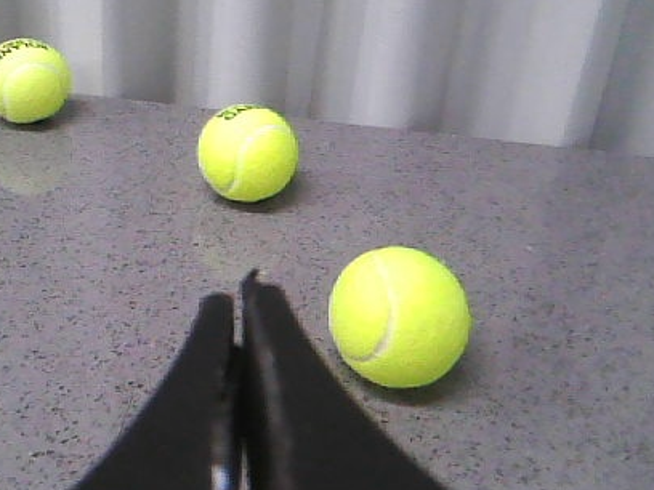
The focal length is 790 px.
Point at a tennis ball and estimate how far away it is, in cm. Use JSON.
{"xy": [399, 309], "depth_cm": 35.6}
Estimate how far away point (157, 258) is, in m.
0.468
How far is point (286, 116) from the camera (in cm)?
68.6
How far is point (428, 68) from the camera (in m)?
0.662
